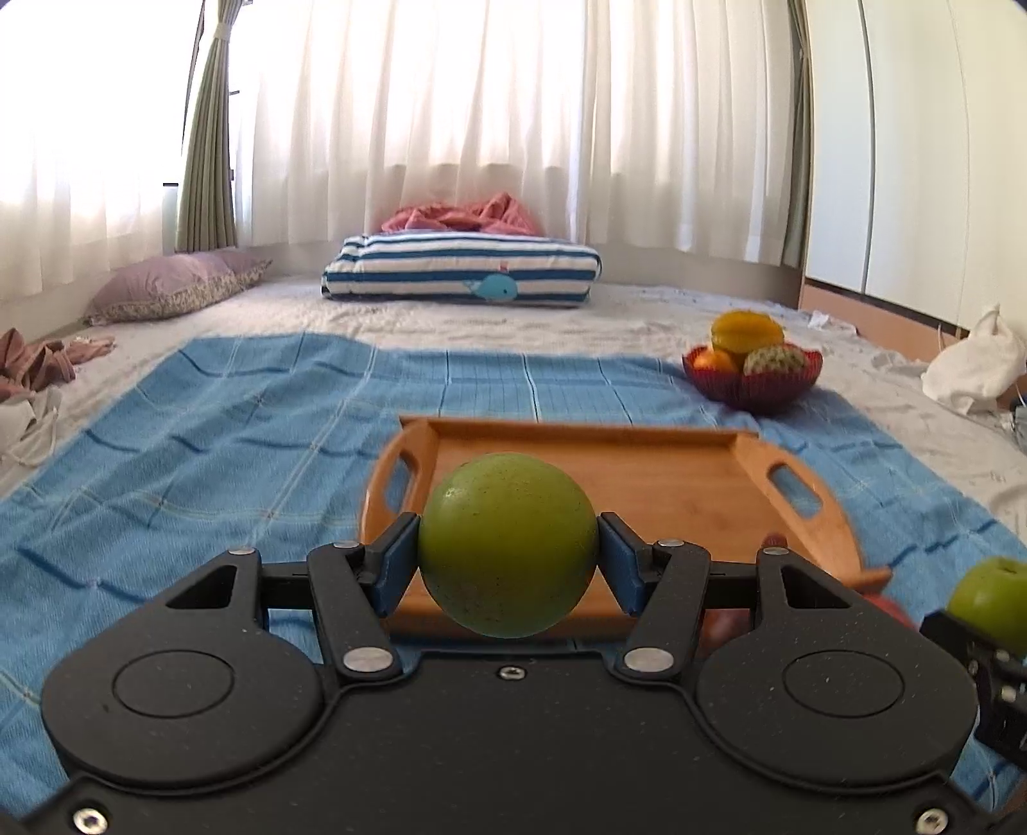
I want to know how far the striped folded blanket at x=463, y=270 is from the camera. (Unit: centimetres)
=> About 115.7 cm.
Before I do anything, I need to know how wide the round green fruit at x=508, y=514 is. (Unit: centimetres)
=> About 5.0 cm.
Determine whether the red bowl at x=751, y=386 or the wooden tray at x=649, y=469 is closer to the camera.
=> The wooden tray.
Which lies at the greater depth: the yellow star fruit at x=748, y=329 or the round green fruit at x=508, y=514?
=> The yellow star fruit.
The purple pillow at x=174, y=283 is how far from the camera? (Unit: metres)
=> About 1.059 m.
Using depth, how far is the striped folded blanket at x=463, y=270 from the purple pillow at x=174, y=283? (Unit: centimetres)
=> About 82.4 cm.
